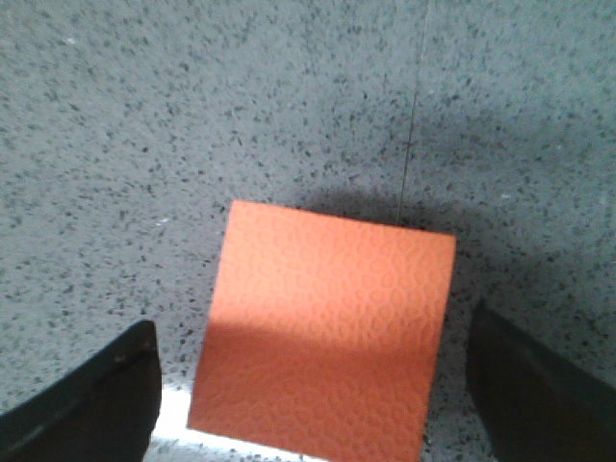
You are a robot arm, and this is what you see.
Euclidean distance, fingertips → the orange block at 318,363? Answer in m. 0.005
